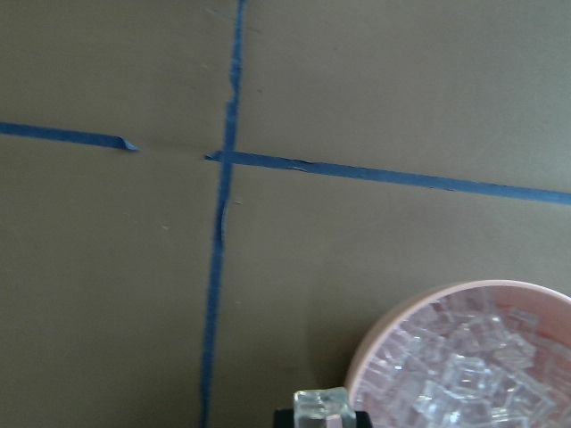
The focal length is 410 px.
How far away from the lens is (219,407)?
34.6cm

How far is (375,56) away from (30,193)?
30.9cm

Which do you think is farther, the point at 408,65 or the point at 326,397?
the point at 408,65

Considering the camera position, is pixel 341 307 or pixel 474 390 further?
pixel 341 307

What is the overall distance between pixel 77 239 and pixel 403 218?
0.898 ft

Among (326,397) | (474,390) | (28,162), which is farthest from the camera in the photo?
(28,162)

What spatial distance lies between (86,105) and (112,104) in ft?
0.072

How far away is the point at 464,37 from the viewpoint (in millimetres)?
354

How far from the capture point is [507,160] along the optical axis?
35.6cm

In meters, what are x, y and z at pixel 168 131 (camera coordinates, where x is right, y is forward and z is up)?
(-0.099, 0.343, 0.068)

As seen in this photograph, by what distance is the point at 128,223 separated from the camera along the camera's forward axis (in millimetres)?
342

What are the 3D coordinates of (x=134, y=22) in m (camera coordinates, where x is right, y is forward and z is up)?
(-0.126, 0.341, 0.158)

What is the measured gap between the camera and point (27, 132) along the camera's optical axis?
33.8cm

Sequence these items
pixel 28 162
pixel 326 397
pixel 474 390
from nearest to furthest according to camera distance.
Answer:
pixel 326 397
pixel 474 390
pixel 28 162

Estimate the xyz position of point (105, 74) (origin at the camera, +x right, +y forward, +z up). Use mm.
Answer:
(-149, 341, 114)

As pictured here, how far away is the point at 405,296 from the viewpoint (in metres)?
0.353

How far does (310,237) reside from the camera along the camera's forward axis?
349mm

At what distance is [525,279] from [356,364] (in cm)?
19.0

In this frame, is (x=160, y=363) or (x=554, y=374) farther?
(x=160, y=363)

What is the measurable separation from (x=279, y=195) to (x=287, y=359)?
139 millimetres

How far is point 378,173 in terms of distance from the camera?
35.1cm

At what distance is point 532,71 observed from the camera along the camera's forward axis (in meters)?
0.356

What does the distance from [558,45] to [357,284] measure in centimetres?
27.2
